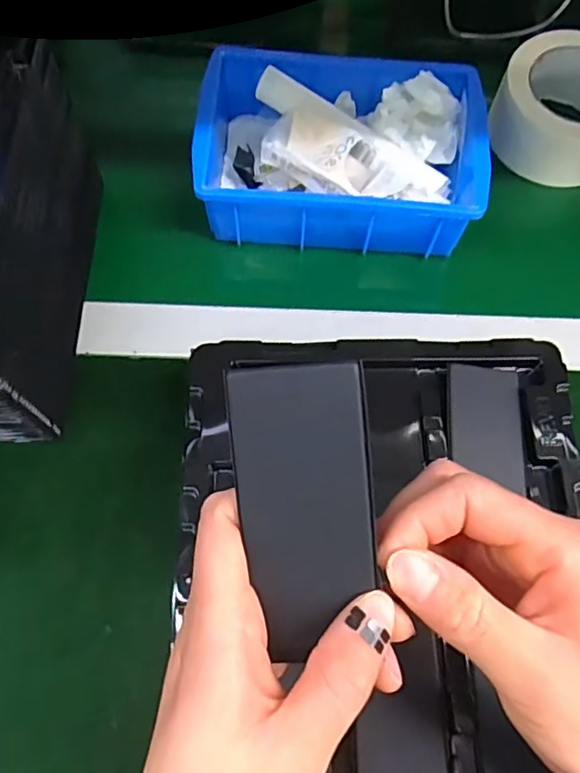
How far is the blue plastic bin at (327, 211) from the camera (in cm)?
43.2
